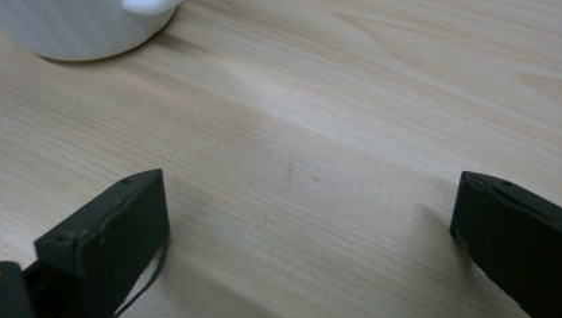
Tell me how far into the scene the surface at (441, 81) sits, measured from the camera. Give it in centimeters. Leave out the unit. 12.8
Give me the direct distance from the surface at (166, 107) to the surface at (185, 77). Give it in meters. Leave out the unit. 0.017
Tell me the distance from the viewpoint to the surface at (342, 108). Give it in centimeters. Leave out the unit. 12.2
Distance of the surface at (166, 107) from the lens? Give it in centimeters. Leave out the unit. 12.3
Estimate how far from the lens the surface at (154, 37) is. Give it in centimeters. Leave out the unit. 14.1
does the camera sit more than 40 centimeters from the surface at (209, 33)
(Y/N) N
